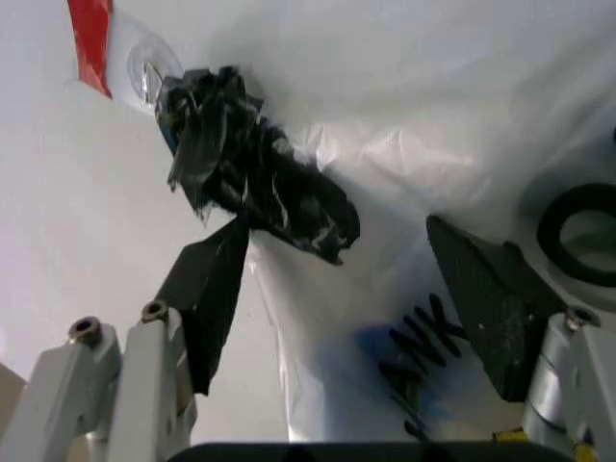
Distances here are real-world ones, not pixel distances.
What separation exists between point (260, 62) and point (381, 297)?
117mm

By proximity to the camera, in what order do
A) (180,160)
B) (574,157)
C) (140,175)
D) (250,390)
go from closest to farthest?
(574,157) → (180,160) → (140,175) → (250,390)

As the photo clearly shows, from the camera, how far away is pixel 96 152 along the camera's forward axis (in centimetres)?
24.2

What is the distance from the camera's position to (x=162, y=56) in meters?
0.18

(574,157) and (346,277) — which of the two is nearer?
(574,157)

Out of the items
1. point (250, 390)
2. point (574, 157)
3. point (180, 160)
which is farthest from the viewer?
point (250, 390)

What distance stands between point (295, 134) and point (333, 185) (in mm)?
29

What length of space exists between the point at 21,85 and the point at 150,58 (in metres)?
0.14

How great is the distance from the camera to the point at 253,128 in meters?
0.16

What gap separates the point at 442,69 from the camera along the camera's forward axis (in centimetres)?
12.7

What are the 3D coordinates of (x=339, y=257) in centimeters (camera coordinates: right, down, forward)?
(2.0, 1.0, 17.5)

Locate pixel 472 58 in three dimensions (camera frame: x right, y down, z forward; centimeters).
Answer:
(6.6, -5.2, 12.2)

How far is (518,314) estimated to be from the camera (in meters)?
0.09

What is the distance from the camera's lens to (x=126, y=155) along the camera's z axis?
0.23 m

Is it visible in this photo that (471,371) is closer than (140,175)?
Yes

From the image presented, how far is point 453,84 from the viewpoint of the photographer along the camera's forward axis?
12.7 cm

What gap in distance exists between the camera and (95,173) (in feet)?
0.84

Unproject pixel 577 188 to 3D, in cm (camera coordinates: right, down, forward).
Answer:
(10.9, -1.4, 12.3)

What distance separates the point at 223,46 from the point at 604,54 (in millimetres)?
156

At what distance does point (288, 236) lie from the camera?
165mm

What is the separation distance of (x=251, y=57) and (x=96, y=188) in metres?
0.19

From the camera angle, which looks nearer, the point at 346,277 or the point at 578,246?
the point at 578,246

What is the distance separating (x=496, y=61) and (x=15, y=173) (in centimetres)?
40.0
